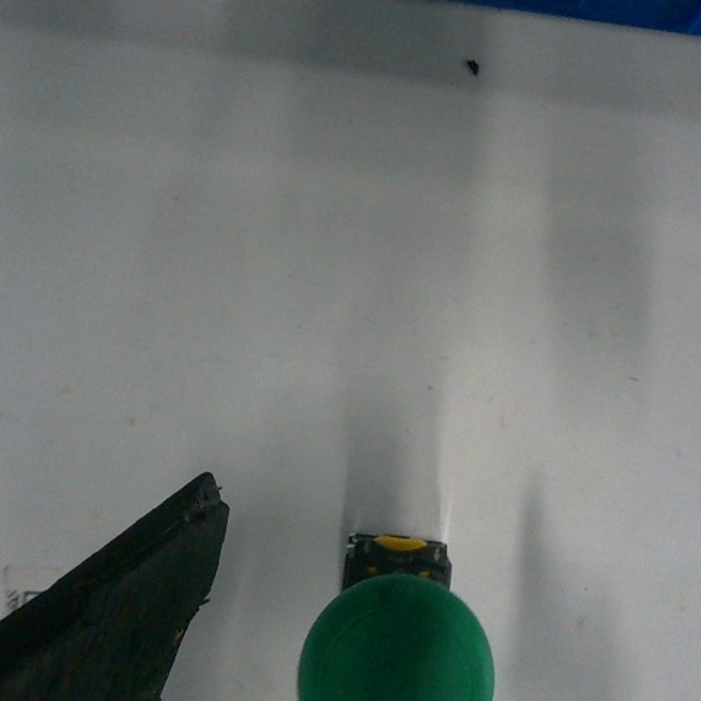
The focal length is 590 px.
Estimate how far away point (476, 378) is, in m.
0.195
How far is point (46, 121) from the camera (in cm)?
20.1
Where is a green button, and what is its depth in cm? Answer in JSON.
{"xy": [395, 638], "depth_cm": 10.7}
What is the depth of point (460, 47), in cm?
21.3
